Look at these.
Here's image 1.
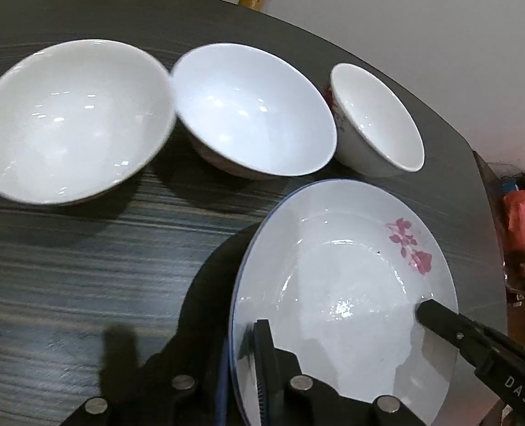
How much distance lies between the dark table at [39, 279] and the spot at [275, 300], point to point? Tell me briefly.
13.5 cm or so.
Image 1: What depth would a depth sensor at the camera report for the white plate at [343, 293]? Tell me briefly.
16.4 cm.
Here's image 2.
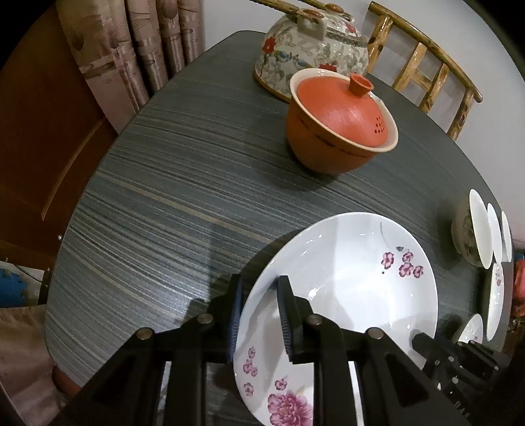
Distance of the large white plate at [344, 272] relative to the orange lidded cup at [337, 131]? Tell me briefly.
Around 10.4 cm, point to point.
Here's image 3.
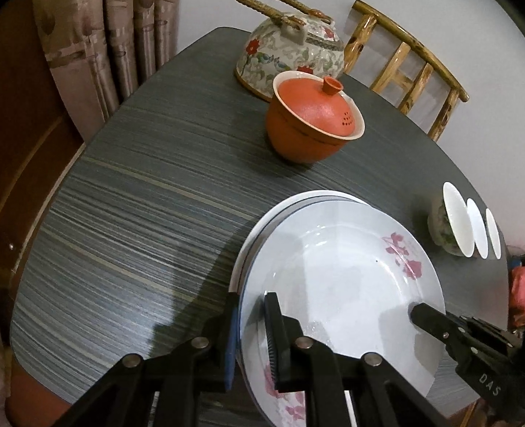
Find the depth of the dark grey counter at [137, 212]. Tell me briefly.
16.1 cm or so.
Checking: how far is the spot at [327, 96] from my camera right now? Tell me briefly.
16.4 cm or so.
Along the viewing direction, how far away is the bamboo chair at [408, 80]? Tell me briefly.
Its depth is about 43.6 cm.
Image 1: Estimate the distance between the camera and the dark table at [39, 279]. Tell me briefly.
11.9 cm.
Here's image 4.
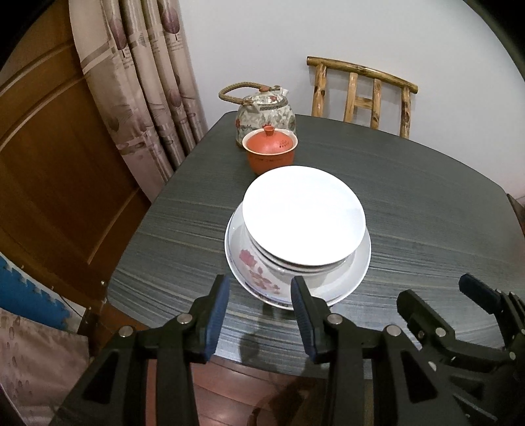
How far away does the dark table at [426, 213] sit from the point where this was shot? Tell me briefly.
It's roughly 28.9 cm from the lens.
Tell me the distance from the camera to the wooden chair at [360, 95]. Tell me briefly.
It's about 54.7 cm away.
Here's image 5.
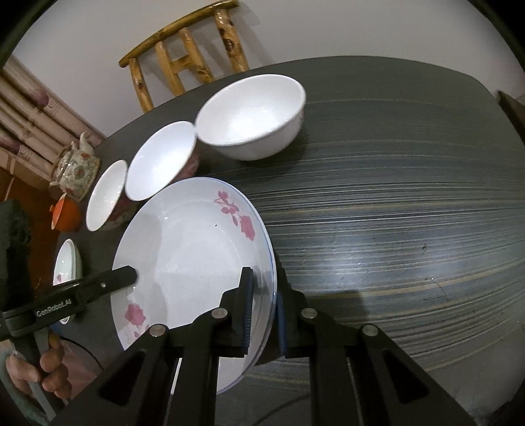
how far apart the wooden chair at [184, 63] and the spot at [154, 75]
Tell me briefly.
Roughly 18.5 cm in a straight line.
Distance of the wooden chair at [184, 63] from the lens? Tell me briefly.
About 39.3 cm.
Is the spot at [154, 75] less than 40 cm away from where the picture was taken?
Nope
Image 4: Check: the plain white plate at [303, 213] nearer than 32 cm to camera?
Yep
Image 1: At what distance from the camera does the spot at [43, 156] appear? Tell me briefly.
Close to 12.7 cm.
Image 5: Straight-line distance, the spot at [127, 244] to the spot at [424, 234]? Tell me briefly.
27.8 cm
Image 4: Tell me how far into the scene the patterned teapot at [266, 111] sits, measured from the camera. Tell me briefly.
Depth: 33.8 cm.
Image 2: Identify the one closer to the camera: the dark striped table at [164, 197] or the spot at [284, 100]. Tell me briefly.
I'd say the dark striped table at [164, 197].
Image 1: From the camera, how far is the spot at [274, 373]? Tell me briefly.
It's about 8.0 cm away.
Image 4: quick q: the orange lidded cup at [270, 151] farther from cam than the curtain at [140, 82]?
Nope
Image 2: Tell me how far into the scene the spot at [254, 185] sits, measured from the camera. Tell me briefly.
I'd say 16.1 cm.
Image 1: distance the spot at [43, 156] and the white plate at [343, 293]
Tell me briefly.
Somewhere around 20.1 cm.
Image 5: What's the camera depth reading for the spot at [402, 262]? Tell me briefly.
It's 13.7 cm away.
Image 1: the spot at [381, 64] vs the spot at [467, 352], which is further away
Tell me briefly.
The spot at [381, 64] lies farther out.
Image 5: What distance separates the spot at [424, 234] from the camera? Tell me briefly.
The depth is 13.7 cm.
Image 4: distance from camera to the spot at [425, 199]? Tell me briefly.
Roughly 30.9 cm.
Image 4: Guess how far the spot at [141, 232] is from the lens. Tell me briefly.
Its depth is about 29.9 cm.
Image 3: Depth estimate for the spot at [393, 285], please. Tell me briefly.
16.2 cm, roughly.
